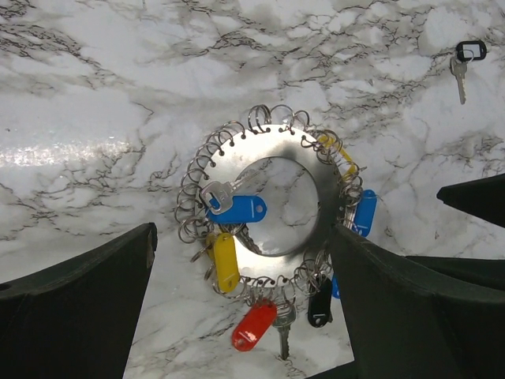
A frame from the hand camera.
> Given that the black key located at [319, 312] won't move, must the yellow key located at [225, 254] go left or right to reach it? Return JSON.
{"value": "right"}
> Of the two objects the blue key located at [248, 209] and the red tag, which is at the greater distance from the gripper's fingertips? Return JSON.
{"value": "red tag"}
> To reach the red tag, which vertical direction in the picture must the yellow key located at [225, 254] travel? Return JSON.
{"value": "down"}
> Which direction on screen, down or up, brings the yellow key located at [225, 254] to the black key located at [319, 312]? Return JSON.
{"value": "down"}
